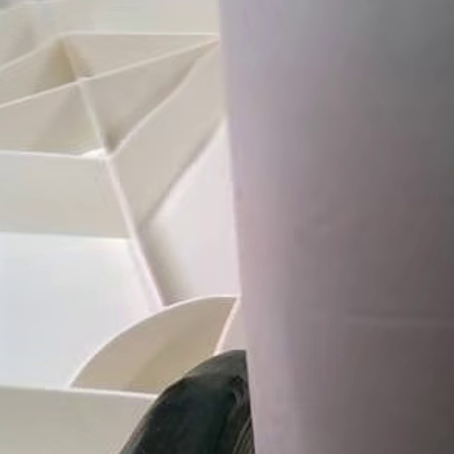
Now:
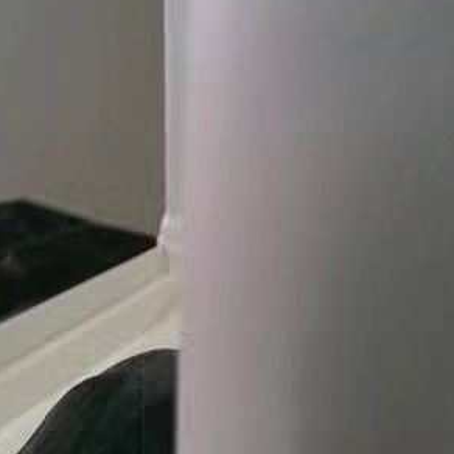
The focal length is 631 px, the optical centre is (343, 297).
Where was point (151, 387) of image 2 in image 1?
on the gripper
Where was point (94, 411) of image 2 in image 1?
on the gripper
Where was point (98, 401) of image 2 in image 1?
on the gripper
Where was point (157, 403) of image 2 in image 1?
on the gripper
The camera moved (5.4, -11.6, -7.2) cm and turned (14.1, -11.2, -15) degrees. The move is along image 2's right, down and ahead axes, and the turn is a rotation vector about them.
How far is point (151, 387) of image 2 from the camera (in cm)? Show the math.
Same point in image 1: it moves with the camera, so can't triangulate
Estimated depth ~ 7.4 cm
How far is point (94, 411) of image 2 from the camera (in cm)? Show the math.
Same point in image 1: it moves with the camera, so can't triangulate
Estimated depth ~ 7.0 cm
